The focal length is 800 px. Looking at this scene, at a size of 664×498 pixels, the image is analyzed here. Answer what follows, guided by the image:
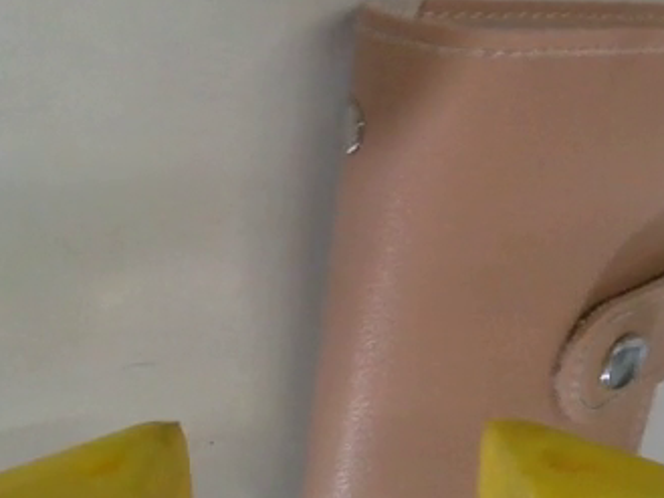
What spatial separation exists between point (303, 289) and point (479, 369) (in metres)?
0.03

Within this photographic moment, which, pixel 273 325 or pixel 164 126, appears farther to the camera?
pixel 273 325

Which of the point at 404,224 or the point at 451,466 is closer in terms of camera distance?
the point at 404,224

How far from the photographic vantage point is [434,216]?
4.11 inches

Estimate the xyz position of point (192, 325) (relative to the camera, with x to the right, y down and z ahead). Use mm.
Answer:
(-20, 11, 116)

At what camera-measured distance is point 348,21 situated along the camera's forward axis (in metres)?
0.11

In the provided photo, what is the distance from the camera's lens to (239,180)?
0.11 metres

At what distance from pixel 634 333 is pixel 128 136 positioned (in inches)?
3.40

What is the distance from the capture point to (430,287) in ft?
0.36

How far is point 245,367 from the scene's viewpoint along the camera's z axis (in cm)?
12.4

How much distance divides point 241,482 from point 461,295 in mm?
50

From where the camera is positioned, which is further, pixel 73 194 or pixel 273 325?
pixel 273 325

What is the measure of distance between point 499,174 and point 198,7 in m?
0.04

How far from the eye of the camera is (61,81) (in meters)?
0.09

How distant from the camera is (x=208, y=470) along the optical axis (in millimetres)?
129

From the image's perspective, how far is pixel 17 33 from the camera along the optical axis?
89 millimetres

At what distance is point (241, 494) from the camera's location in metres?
0.13

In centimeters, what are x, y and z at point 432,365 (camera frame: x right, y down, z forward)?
(1.4, 1.6, 11.5)

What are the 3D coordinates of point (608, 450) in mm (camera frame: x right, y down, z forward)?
(28, 21, 84)

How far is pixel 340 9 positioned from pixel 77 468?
0.07 metres

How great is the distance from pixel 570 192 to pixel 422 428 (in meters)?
0.04
